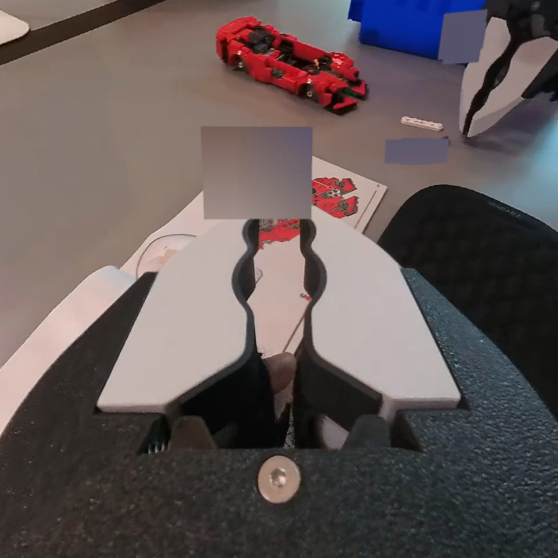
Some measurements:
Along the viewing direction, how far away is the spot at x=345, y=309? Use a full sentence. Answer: The spot at x=345, y=309 appears at a camera distance of 8.4 cm.
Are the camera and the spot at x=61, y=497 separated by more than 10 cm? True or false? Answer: false
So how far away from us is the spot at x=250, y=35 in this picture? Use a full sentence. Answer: The distance from the camera to the spot at x=250, y=35 is 34.9 cm.
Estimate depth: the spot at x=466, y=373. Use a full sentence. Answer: The distance from the camera to the spot at x=466, y=373 is 7.1 cm.
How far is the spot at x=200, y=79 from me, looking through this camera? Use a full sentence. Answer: The depth of the spot at x=200, y=79 is 35.4 cm.
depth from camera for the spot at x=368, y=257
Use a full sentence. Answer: The spot at x=368, y=257 sits 10.0 cm from the camera.
